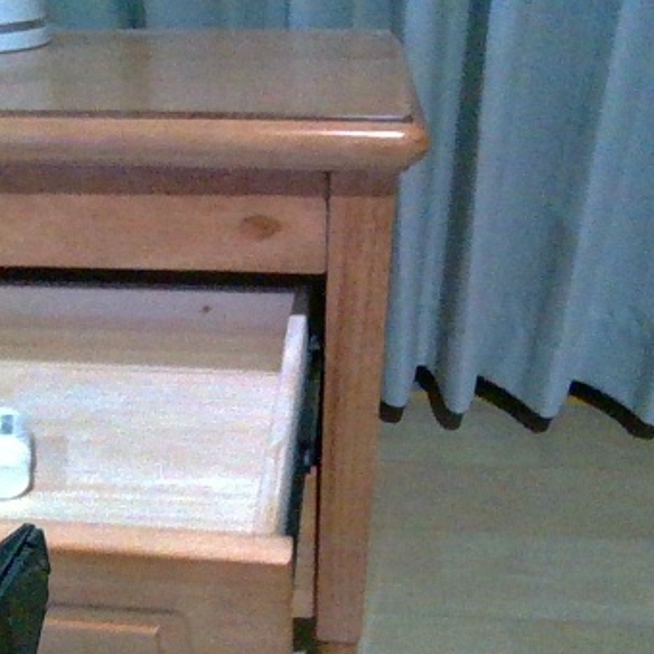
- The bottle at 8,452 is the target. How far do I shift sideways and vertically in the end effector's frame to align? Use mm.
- left by 158 millimetres, down by 162 millimetres
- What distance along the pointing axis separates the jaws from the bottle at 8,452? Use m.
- approx. 0.252 metres
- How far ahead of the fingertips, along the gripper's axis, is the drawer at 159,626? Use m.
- approx. 0.139 metres
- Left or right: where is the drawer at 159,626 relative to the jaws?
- left
